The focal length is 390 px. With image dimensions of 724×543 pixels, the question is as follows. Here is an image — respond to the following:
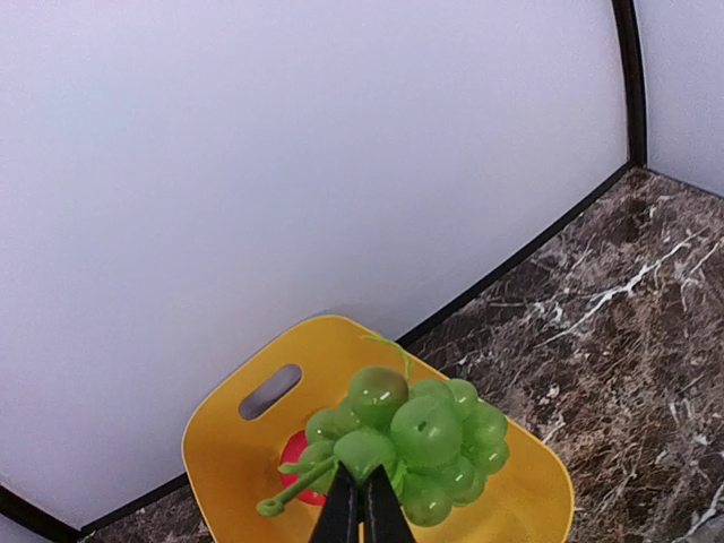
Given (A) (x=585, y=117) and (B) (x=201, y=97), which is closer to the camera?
(B) (x=201, y=97)

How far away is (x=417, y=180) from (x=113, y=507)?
60.5cm

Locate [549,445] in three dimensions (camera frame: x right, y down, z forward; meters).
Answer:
(0.182, 0.159, 0.303)

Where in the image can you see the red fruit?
[295, 476]

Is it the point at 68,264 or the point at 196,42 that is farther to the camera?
the point at 68,264

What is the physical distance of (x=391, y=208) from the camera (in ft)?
1.354

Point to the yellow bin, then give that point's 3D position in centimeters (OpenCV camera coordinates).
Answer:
[226,453], at (-12.8, 18.4, 35.4)

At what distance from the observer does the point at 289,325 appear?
1.361ft

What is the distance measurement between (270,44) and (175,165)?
134 mm

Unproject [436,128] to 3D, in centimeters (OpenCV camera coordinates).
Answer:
(9.1, -15.7, 39.6)

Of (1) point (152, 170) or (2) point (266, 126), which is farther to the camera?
(2) point (266, 126)

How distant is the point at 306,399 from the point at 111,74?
37.4 centimetres

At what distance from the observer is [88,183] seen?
0.273 meters

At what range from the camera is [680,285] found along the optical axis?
0.352m

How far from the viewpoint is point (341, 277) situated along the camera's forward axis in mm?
420

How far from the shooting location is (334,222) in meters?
0.391

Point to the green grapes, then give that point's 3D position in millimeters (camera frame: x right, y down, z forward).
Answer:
(421, 436), at (18, 43, 95)

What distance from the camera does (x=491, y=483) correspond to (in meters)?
0.293

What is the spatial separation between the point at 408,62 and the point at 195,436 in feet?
1.393

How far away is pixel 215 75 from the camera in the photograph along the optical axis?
0.936ft
